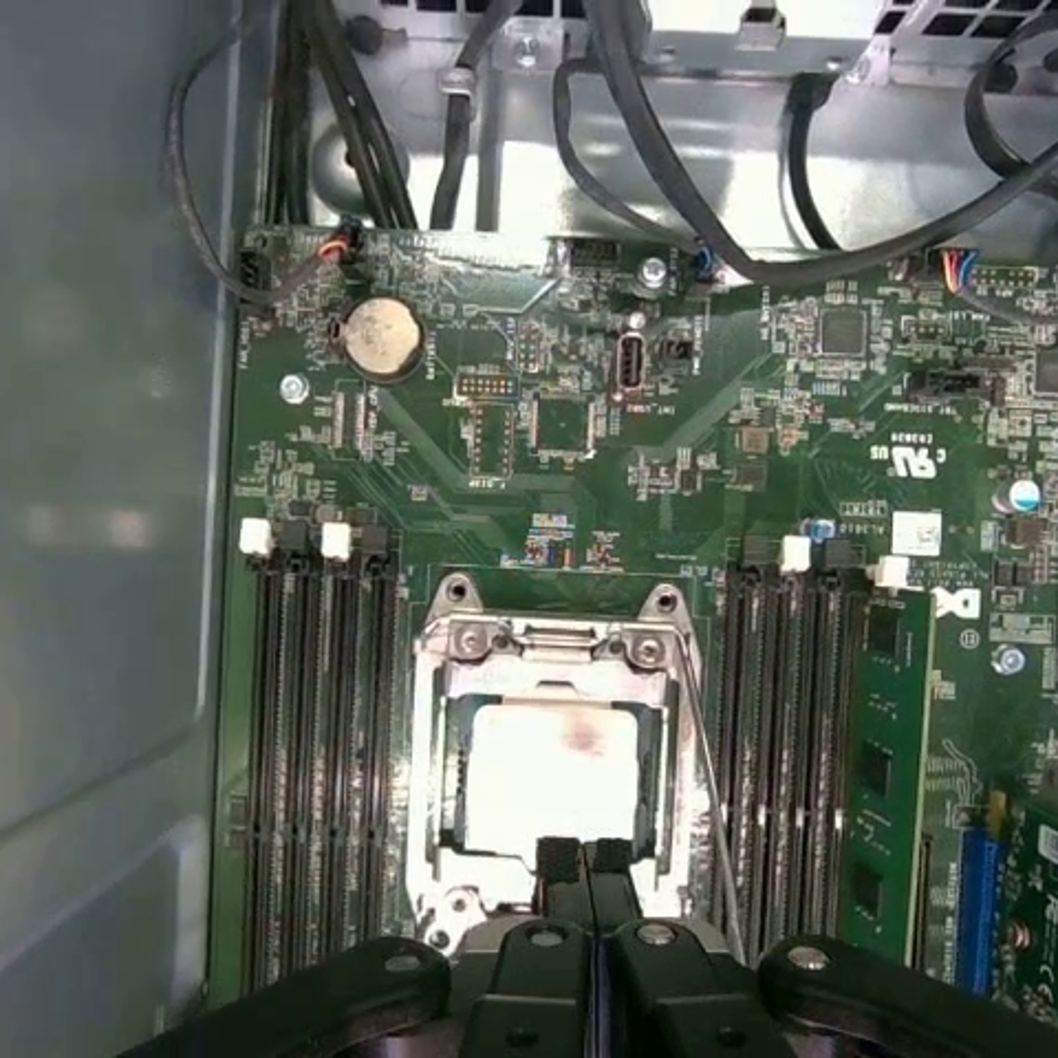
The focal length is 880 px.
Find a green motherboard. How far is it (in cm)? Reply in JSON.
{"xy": [856, 463], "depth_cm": 23.3}
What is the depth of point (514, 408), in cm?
23.4
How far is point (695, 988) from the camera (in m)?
0.098
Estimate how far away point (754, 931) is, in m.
0.231
